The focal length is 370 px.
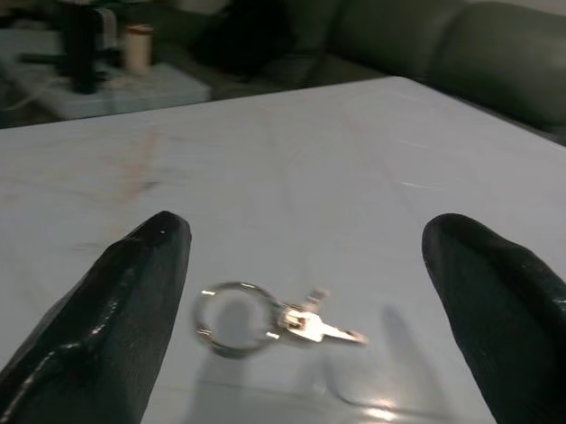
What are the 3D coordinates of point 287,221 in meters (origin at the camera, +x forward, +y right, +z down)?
(0.276, 0.003, 0.007)

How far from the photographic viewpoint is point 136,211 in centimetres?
24.7

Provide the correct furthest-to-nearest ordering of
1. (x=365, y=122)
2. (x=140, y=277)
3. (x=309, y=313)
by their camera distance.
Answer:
1. (x=365, y=122)
2. (x=309, y=313)
3. (x=140, y=277)

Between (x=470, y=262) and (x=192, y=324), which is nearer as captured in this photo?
(x=470, y=262)

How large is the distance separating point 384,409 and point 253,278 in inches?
3.78

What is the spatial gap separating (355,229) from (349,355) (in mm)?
117

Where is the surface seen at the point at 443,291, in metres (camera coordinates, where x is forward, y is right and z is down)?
(0.095, 0.041, 0.020)

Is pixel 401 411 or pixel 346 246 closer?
pixel 401 411

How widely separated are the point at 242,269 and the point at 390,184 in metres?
0.200

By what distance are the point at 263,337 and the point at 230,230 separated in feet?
0.284

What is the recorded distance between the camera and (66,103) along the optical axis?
965 mm

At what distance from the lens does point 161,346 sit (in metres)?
0.081

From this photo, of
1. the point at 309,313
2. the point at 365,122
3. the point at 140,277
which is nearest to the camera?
the point at 140,277

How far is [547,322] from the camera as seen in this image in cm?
6.1

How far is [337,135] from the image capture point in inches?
17.29

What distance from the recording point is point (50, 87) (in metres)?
1.022

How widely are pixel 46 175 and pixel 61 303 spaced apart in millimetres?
234

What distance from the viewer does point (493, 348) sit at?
74 millimetres

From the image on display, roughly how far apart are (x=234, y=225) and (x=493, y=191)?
0.308 meters

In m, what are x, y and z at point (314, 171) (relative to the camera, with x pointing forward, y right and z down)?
(0.351, 0.030, -0.039)

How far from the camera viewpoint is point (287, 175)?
33.4 cm

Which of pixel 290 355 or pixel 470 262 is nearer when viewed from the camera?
pixel 470 262

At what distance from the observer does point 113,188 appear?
0.261 meters
